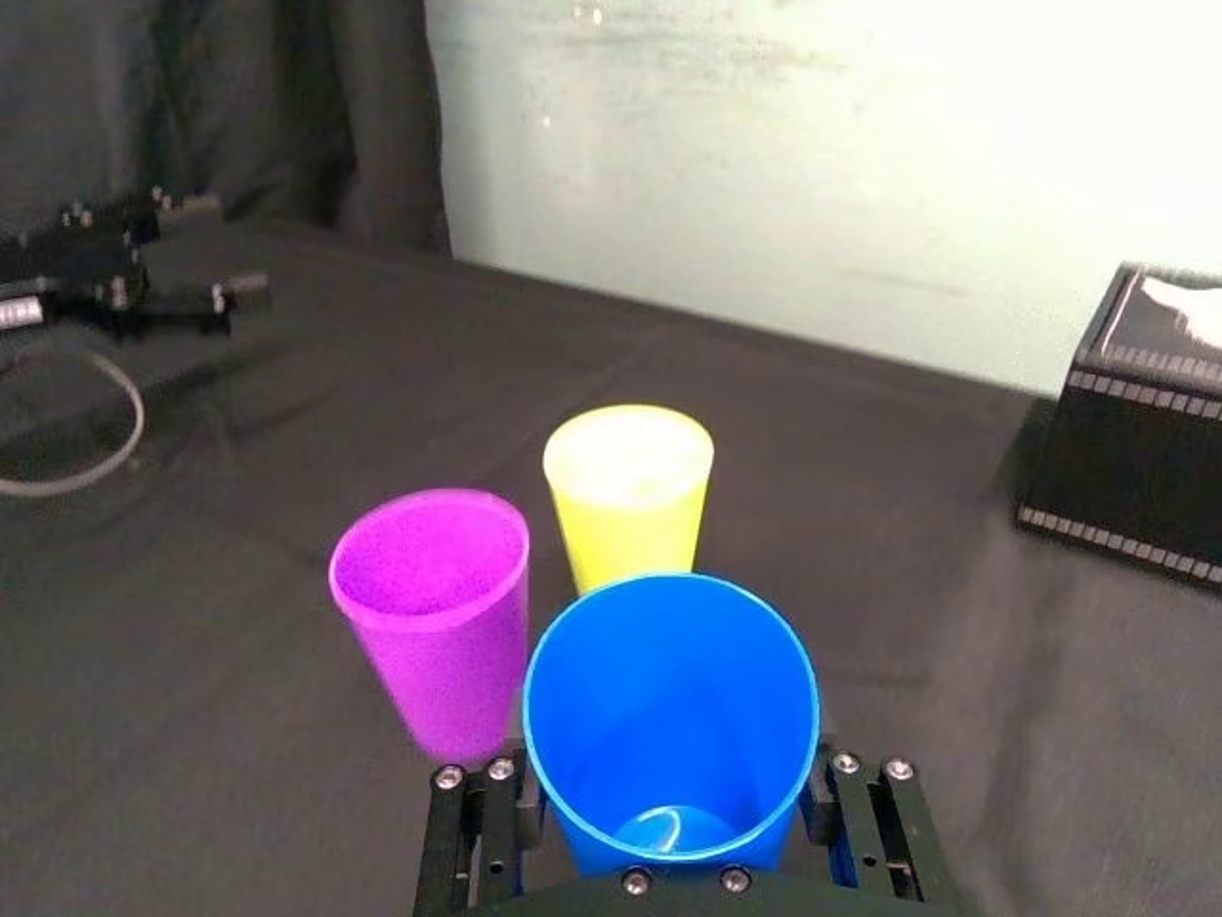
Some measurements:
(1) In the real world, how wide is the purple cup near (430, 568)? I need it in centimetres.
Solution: 6
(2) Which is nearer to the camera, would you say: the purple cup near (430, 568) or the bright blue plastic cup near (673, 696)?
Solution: bright blue plastic cup
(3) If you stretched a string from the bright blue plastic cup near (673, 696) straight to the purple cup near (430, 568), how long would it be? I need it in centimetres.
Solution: 13
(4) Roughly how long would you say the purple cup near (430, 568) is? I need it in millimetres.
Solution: 93
